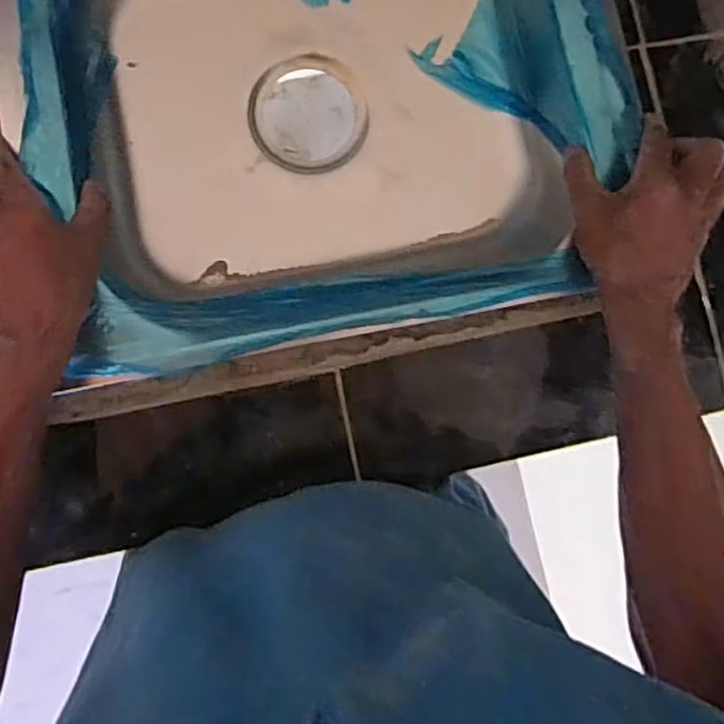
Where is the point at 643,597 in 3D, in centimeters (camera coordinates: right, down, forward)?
(16.7, 13.3, 46.0)

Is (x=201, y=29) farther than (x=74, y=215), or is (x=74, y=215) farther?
(x=201, y=29)

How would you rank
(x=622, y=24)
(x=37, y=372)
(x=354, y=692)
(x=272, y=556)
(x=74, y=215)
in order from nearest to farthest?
(x=354, y=692), (x=272, y=556), (x=37, y=372), (x=74, y=215), (x=622, y=24)

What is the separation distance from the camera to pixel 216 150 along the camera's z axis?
1.899 feet

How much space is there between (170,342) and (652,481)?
0.335m

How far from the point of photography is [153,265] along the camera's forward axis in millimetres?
551

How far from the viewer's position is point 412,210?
61.6cm

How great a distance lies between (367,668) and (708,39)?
54.9cm

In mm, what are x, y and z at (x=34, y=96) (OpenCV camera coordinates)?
(-246, -197, 444)

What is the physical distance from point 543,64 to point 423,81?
11.3 centimetres

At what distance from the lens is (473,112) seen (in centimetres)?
59.5

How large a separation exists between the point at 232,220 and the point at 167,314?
140 mm

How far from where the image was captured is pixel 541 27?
1.747 feet

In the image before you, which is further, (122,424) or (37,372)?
(122,424)

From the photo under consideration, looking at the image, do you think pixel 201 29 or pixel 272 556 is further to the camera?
pixel 201 29

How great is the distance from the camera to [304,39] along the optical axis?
59.0cm

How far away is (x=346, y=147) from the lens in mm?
609

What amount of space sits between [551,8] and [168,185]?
36.5 cm

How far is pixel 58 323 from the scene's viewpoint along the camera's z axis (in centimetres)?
41.8

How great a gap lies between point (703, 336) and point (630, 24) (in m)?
0.262

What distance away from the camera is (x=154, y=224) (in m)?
0.552

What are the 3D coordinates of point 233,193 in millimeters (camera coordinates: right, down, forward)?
(-120, -158, 587)

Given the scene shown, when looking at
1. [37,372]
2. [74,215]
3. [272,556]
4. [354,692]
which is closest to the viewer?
[354,692]
